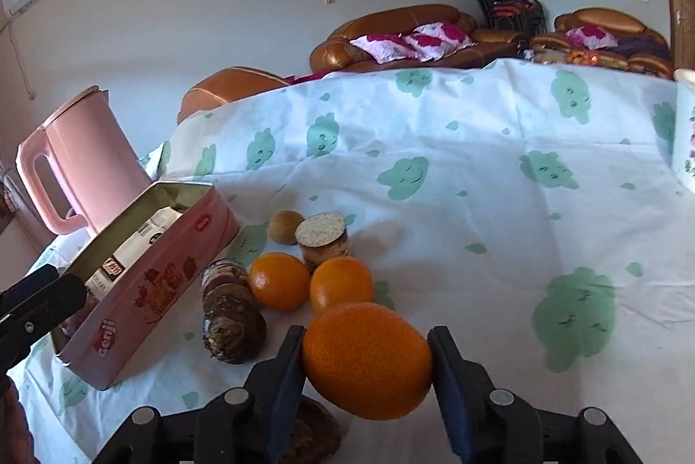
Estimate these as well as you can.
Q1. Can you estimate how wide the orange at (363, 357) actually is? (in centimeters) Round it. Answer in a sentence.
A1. I'd say 4 centimeters.

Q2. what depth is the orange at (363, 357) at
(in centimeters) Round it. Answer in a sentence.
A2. It's about 9 centimeters away.

